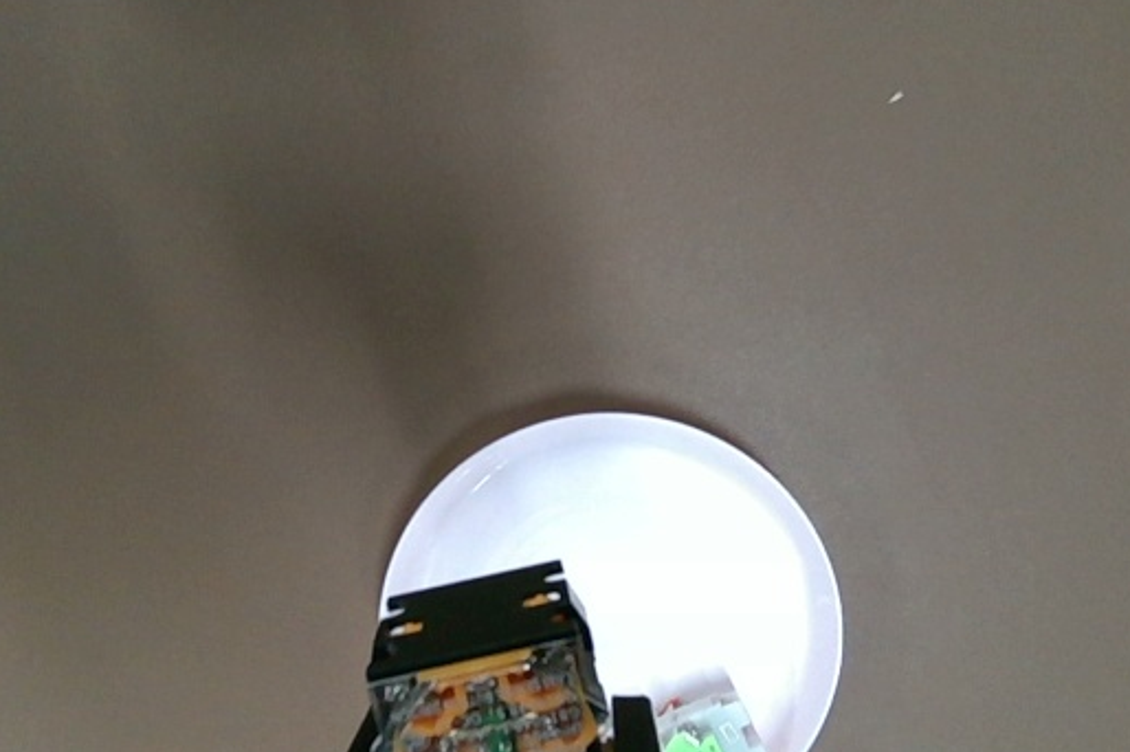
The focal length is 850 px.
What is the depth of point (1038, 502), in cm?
34.2
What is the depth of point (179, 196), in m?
0.334
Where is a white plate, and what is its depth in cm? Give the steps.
Position in the image: (700, 572)
Edge pixels: (449, 472), (835, 673)
Apparent size = sqrt((835 - 449)^2 + (673 - 472)^2) = 435 px
Physical size ≈ 17.2 cm
Depth = focal length * physical size / apparent size = 850 * 17.2 / 435 = 33.6 cm
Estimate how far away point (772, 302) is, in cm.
33.4
